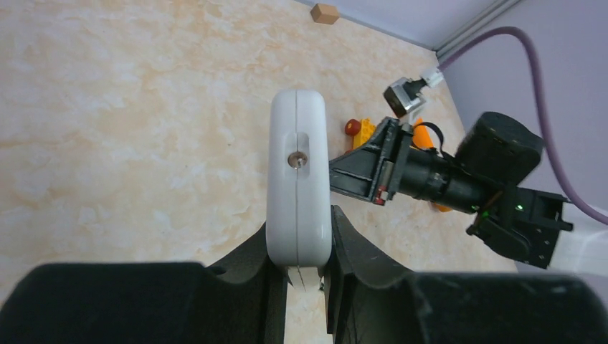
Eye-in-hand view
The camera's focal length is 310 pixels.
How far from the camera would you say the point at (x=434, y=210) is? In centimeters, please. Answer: 60.4 centimeters from the camera.
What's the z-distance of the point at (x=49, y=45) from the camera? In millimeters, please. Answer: It's 323 millimeters away.
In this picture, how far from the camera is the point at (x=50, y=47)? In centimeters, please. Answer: Roughly 32.3 centimeters from the viewpoint.
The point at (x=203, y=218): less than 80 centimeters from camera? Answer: Yep
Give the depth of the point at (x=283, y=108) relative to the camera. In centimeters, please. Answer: Roughly 8.8 centimeters from the viewpoint.
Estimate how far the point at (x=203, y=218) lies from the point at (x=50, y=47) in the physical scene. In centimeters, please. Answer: My estimate is 24.1 centimeters.
